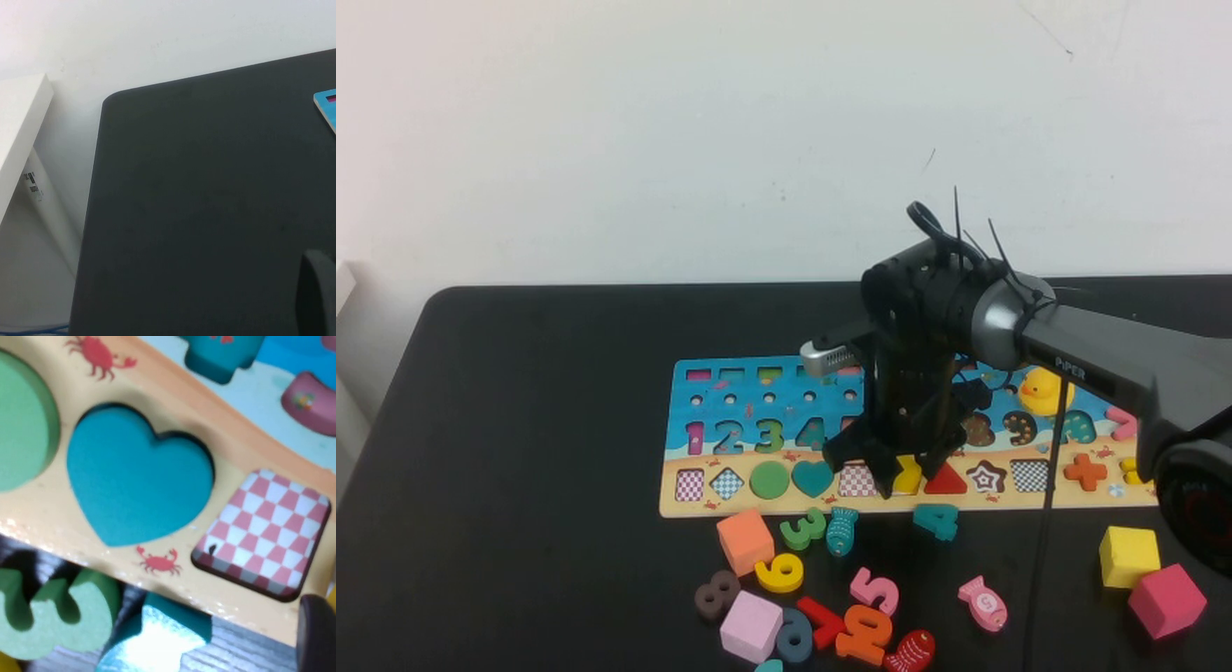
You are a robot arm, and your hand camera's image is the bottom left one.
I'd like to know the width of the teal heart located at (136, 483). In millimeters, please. 36 mm
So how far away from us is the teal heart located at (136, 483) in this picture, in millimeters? 107 mm
